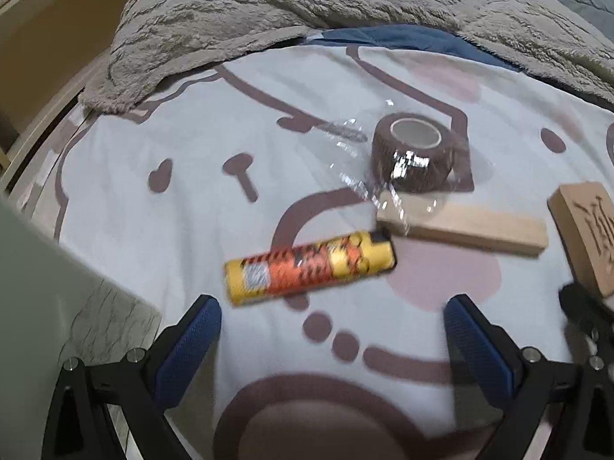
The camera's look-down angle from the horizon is 61°.
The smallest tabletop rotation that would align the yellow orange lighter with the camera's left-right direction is 12°.
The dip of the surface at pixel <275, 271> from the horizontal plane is 9°.
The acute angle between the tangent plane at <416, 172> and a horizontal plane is 52°.
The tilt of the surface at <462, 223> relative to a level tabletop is 6°.
